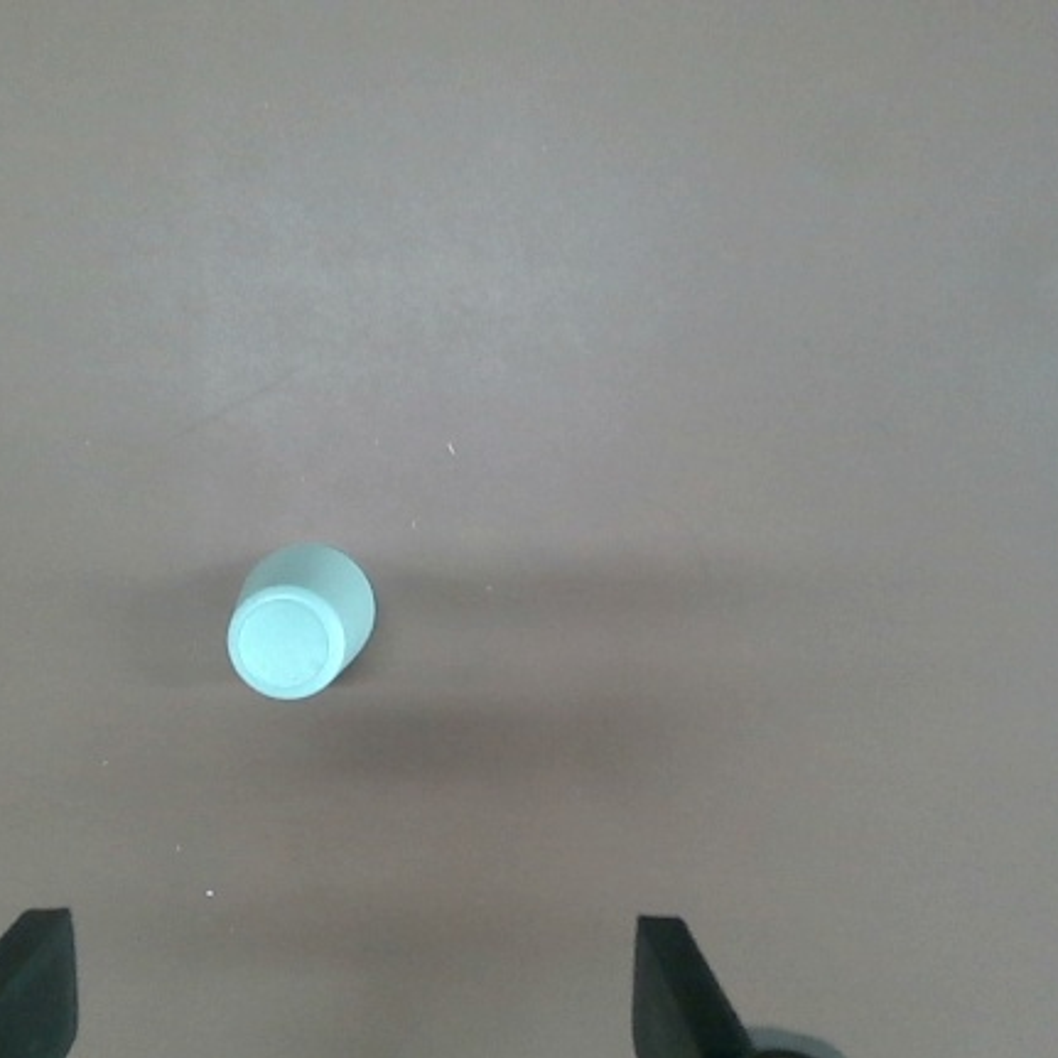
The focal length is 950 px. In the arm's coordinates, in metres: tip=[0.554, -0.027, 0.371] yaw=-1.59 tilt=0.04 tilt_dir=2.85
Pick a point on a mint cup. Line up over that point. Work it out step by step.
Mint cup: at (300, 624)
Going straight down, the gripper lands at: (409, 598)
Offset right in the image ≈ -0.049 m
Offset up in the image ≈ 0.002 m
Image right, in the arm's axes = (cos(yaw), sin(yaw)) = (cos(-1.59), sin(-1.59)) = (-0.019, -1.000)
Image up, in the arm's axes = (-sin(yaw), cos(yaw)) = (1.000, -0.019)
Move = offset right × image right + offset up × image up = -0.049 × (-0.019, -1.000) + 0.002 × (1.000, -0.019) = (0.003, 0.049) m
New position = tip + move = (0.554, -0.027) + (0.003, 0.049) = (0.557, 0.022) m
Distance to move = √(0.003² + 0.049²) = 0.049 m
Lined up before moving (within 0.02 m)? 0.049 ≥ 0.02, so no
